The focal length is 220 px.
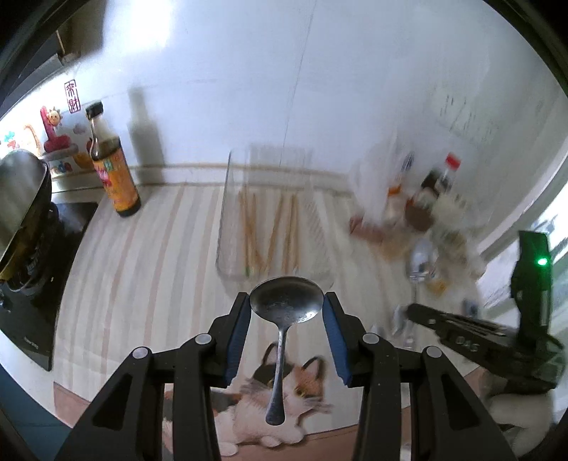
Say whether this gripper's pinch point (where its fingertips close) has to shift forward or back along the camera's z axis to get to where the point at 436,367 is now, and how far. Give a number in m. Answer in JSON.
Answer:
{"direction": "back", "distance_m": 0.077}

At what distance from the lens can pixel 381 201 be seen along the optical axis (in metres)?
0.41

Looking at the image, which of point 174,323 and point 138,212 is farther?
point 138,212

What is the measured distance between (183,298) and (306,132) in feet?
1.29

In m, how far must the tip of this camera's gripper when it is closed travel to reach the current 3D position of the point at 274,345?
0.24

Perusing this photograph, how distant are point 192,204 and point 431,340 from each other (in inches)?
24.03

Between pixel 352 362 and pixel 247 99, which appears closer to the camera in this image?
pixel 352 362

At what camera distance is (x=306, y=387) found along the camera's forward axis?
0.30 metres

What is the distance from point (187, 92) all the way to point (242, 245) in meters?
0.32

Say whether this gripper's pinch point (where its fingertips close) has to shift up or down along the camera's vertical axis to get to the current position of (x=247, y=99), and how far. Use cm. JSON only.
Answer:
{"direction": "up", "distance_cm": 29.2}

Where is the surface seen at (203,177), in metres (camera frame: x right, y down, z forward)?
(-0.192, -0.150, 0.468)

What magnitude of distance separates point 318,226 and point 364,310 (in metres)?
0.20

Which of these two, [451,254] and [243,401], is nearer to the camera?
[243,401]

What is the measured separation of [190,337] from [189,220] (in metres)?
0.24

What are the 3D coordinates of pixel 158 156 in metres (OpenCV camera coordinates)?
(-0.294, -0.196, 0.415)

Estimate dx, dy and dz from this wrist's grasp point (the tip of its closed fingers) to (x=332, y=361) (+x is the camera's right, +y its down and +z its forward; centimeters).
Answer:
(8.0, 17.2, 19.8)

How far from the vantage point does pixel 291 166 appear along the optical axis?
0.48 meters

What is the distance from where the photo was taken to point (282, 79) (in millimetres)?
300

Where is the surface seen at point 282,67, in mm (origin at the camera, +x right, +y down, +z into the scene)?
(-5, -291, 281)

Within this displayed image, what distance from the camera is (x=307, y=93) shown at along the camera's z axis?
1.068ft

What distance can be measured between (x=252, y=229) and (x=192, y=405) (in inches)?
15.61

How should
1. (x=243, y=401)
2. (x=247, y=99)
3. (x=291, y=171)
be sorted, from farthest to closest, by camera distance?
(x=291, y=171) → (x=247, y=99) → (x=243, y=401)

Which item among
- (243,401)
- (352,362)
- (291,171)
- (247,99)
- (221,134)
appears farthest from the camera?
(291,171)

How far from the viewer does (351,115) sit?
1.191 feet

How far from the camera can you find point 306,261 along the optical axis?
0.43m

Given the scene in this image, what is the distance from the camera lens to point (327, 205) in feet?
1.67

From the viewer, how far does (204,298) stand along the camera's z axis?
0.35 metres
